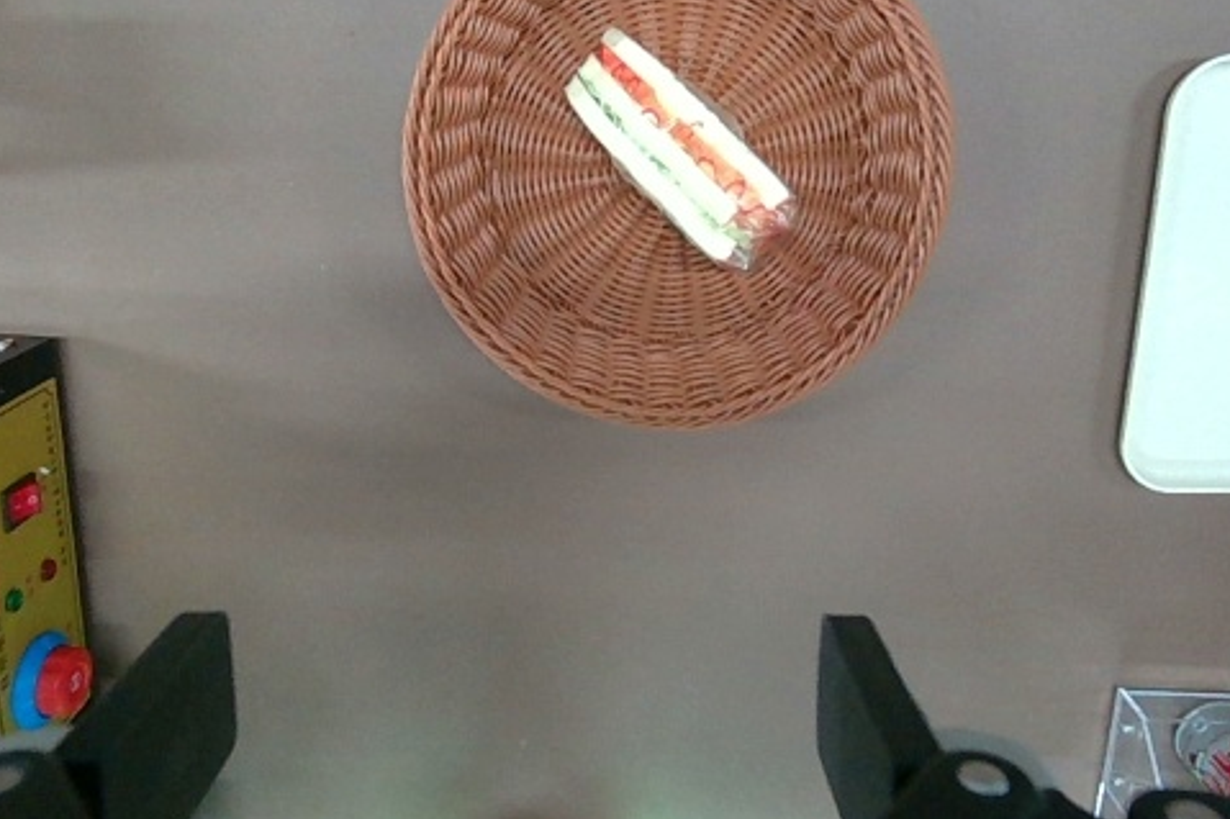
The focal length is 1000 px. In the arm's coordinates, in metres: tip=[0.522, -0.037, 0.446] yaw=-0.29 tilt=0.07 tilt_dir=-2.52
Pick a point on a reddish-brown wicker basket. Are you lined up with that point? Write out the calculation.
Reddish-brown wicker basket: at (553, 260)
Where the gripper would land: (615, 237)
Error right in the image: about -0.037 m
Error up in the image: about -0.014 m
Image right, in the arm's axes = (cos(yaw), sin(yaw)) = (cos(-0.29), sin(-0.29)) = (0.958, -0.286)
Image up, in the arm's axes = (-sin(yaw), cos(yaw)) = (0.286, 0.958)
Move = error right * image right + error up * image up = -0.037 * (0.958, -0.286) + (-0.014) * (0.286, 0.958) = (-0.039, -0.003) m
Target = tip + move = (0.522, -0.037) + (-0.039, -0.003) = (0.483, -0.040) m
Length of the move = sqrt((-0.039)^2 + (-0.003)^2) = 0.039 m
Lined up (within 0.02 m)? 0.039 >= 0.02, so no
